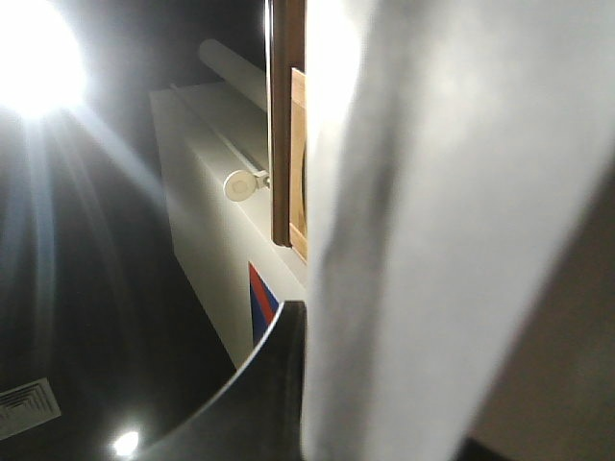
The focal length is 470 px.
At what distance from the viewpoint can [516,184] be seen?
0.190ft

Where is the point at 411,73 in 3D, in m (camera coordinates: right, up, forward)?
(0.014, 0.020, 0.068)

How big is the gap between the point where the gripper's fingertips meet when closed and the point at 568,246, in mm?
136

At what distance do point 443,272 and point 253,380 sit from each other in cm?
3.7

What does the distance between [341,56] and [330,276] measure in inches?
1.52

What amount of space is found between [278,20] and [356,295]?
103.3 centimetres

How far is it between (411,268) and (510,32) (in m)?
0.033

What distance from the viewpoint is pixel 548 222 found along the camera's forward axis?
0.223ft

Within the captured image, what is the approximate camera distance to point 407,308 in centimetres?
7.0

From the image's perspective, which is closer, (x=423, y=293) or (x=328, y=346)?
(x=423, y=293)

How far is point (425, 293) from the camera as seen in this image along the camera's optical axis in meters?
0.067

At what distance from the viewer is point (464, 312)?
6.5 centimetres

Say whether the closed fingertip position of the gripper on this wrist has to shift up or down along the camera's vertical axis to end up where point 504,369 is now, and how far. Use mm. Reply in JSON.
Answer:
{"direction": "down", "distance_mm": 55}

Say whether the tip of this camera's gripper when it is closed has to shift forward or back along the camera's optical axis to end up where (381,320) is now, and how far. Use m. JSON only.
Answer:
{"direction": "back", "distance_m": 0.046}

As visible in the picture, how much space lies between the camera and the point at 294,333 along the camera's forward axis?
0.315 feet

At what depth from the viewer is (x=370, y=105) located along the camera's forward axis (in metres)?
0.076

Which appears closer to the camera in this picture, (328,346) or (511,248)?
(511,248)

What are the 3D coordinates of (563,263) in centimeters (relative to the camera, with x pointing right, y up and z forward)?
(13.2, -2.6, 25.2)

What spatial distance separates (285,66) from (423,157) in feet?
3.429

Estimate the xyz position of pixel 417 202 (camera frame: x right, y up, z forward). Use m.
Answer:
(0.015, 0.002, 0.067)

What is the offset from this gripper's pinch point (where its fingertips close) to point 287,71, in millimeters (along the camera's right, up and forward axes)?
(-54, 350, 942)

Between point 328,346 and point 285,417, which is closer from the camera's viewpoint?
point 285,417

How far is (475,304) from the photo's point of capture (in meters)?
0.064

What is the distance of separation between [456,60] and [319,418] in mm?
61

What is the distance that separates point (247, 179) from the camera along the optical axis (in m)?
1.574
